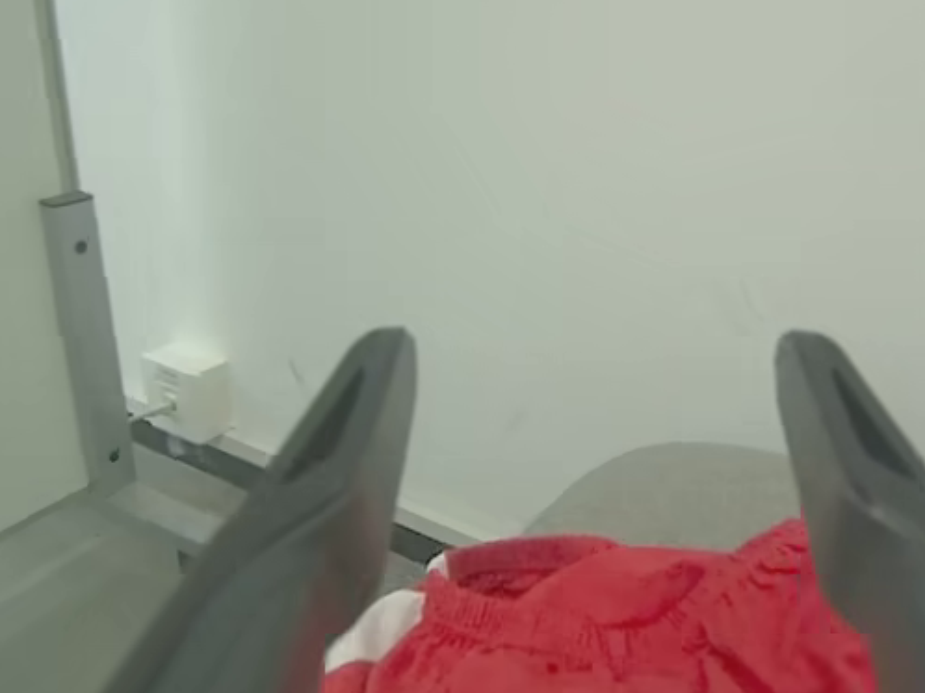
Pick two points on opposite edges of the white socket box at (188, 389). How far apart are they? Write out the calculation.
True span ~ 10.6 cm
Edge pixels: (185, 343), (193, 441)
Span in pixels = sqrt((193 - 185)**2 + (441 - 343)**2) = 98 px
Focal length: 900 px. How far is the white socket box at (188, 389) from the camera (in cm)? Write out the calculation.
Distance = focal length * true span / span in pixels = 900 * 10.6 / 98 = 97.3 cm
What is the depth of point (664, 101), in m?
0.66
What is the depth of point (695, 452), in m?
0.54
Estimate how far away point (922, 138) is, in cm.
58.0
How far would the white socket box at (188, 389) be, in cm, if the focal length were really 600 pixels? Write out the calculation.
Distance = focal length * true span / span in pixels = 600 * 10.6 / 98 = 64.9 cm
